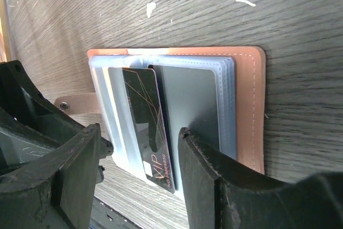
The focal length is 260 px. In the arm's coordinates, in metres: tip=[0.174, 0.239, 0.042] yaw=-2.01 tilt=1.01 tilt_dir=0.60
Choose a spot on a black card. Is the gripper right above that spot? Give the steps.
Black card: pixel (147, 128)
Spot straight below the gripper: (164, 123)
Gap right in the image ≈ -0.016 m
Gap up in the image ≈ -0.011 m
Image right, in the arm's axes = (cos(yaw), sin(yaw)) = (cos(-2.01), sin(-2.01)) = (-0.425, -0.905)
Image up, in the arm's axes = (-sin(yaw), cos(yaw)) = (0.905, -0.425)
Move = gap right * image right + gap up * image up = -0.016 * (-0.425, -0.905) + (-0.011) * (0.905, -0.425) = (-0.003, 0.019) m
Goal = tip + move = (0.174, 0.239) + (-0.003, 0.019) = (0.171, 0.258) m
Length of the move = sqrt((-0.003)^2 + 0.019^2) = 0.019 m
Lined up (within 0.02 m)? 0.019 < 0.02, so yes
